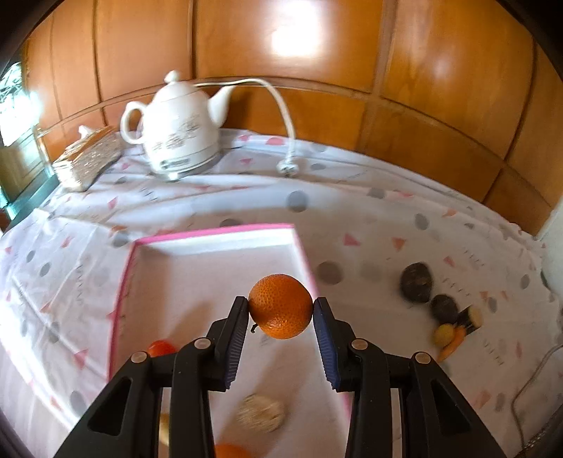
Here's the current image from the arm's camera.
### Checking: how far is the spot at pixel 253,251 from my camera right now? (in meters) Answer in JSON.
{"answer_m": 0.245}

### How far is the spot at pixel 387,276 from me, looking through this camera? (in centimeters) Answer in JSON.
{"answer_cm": 24.3}

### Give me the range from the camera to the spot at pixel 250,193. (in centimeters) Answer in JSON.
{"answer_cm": 29.5}

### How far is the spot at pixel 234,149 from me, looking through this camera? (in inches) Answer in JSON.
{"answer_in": 16.8}

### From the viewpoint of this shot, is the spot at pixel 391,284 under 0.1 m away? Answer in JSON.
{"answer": false}

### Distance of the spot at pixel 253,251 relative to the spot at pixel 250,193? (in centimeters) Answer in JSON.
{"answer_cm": 9.5}

